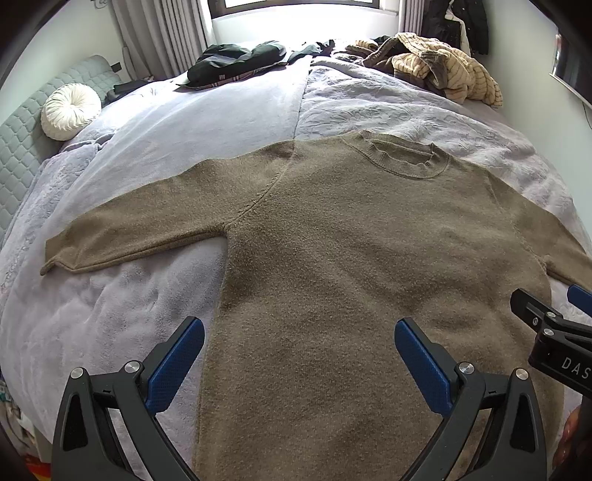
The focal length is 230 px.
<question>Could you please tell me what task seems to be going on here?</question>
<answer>Folding or laying out clothing</answer>
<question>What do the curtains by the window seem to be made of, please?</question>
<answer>Grey fabric</answer>
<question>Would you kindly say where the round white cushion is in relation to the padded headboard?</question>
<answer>The round white cushion is right next to the padded headboard.</answer>
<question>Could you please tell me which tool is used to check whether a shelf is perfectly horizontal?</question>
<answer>A spirit level</answer>
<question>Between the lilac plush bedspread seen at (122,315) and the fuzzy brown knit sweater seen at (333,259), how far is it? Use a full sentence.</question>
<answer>Measured point to point, the fuzzy brown knit sweater seen at (333,259) and the lilac plush bedspread seen at (122,315) are 0.235 metres apart.</answer>
